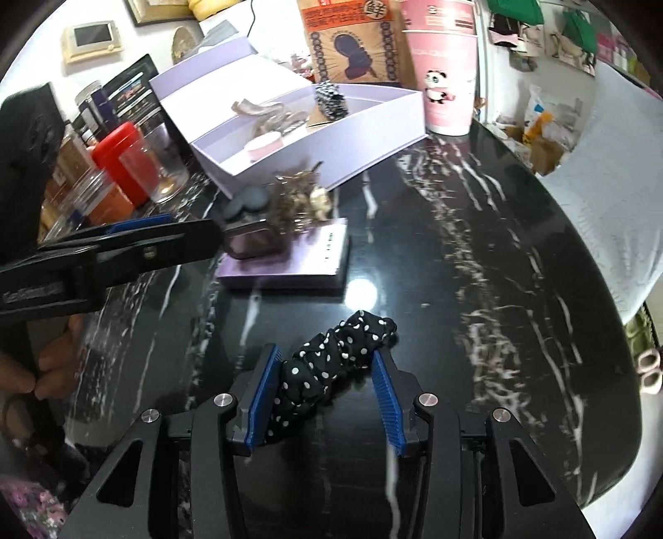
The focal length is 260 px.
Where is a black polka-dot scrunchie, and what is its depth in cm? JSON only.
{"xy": [342, 350], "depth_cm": 11.5}
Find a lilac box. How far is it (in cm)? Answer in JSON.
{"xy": [197, 92], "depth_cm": 32.6}
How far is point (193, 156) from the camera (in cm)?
42.8
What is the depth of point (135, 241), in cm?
7.7
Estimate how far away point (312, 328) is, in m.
0.148
